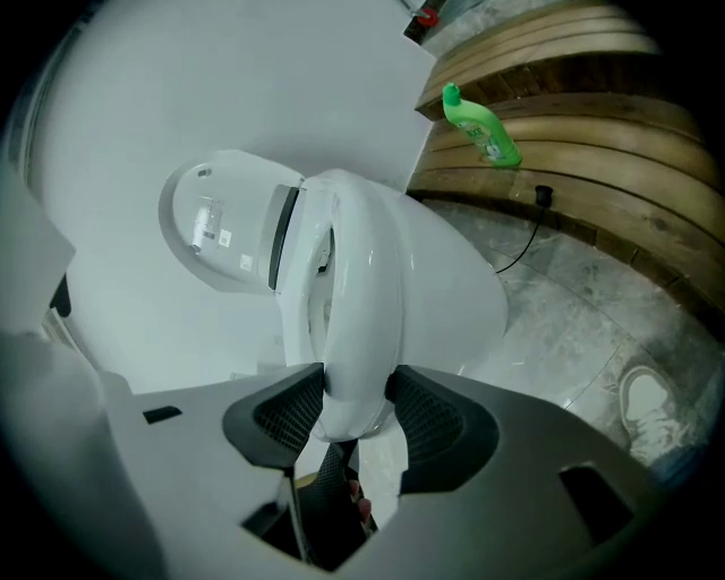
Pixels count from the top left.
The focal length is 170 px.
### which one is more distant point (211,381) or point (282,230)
point (211,381)

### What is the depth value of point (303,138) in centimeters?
46.0 centimeters

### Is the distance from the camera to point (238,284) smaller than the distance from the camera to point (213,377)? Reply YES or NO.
YES

